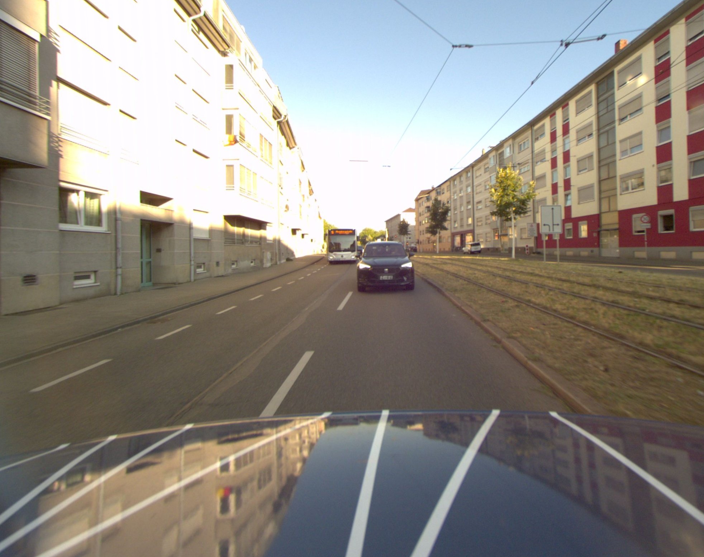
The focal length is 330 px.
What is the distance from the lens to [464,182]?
191 ft

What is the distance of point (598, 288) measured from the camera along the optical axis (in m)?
8.82

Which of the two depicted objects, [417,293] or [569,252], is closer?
[417,293]

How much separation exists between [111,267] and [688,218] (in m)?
29.4

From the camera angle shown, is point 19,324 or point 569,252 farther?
point 569,252

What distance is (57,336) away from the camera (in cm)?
712

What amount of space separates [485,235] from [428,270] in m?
39.1

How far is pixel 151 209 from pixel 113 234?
10.3 ft

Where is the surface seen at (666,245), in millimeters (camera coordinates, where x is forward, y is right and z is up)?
(19547, 21124, 2117)

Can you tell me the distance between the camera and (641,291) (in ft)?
25.8

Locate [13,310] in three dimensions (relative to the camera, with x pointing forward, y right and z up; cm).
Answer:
(845, -763, -68)

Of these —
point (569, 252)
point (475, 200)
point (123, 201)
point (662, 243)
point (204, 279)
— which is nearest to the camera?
point (123, 201)

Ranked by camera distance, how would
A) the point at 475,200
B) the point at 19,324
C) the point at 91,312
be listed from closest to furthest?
the point at 19,324, the point at 91,312, the point at 475,200

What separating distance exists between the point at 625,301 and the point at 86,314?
41.7 ft

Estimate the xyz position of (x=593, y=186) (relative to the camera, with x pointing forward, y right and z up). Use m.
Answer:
(25.90, 21.31, 8.03)

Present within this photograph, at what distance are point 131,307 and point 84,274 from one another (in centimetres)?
179

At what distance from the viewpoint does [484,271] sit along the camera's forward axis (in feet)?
46.5

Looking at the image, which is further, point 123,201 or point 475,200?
point 475,200

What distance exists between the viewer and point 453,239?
66154 mm

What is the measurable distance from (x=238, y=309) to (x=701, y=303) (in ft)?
35.7

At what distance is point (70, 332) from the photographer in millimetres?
7325

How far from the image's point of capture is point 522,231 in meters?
39.1

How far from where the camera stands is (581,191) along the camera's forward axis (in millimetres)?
27442
